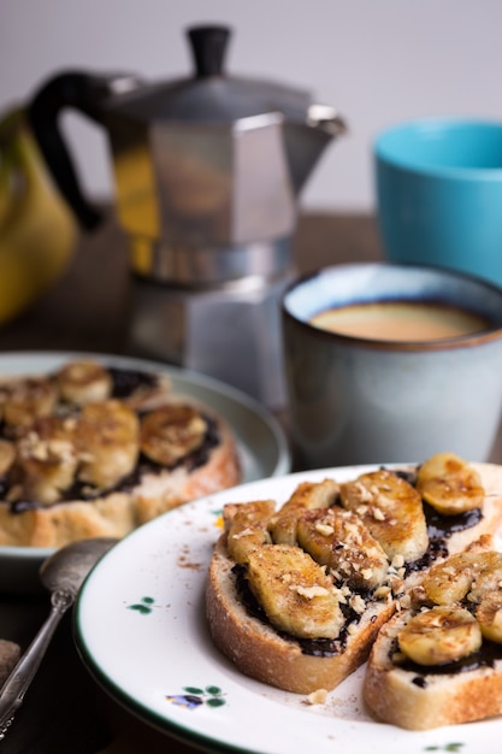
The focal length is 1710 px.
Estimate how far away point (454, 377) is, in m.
0.726
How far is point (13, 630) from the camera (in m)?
0.664
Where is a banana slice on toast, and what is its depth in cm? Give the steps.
Location: (294, 591)
Endpoints: (255, 549), (336, 636)
Size in the image = √((336 − 255)² + (636 − 549)²) = 119 px
Real size ≈ 4.0 cm
Distance = focal length × real size / size in the image = 1710 × 4.0 / 119 = 57.5 cm
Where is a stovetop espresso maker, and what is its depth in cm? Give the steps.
Location: (198, 204)
Endpoints: (187, 34), (270, 406)
Size in the image = √((270 − 187)² + (406 − 34)²) = 381 px
Real size ≈ 19.2 cm
Distance = focal length × real size / size in the image = 1710 × 19.2 / 381 = 86.2 cm
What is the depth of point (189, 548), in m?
0.633
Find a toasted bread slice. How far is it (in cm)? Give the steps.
Location: (276, 647)
Endpoints: (206, 608), (358, 666)
Size in the image = √((358 − 206)² + (666 − 608)²) = 163 px
Real size ≈ 5.5 cm
Distance = focal length × real size / size in the image = 1710 × 5.5 / 163 = 57.7 cm
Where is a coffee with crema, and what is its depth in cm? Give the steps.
Location: (400, 320)
Endpoints: (309, 320), (488, 323)
Size in the image = √((488 − 309)² + (323 − 320)²) = 179 px
Real size ≈ 8.1 cm
Distance = focal length × real size / size in the image = 1710 × 8.1 / 179 = 77.4 cm
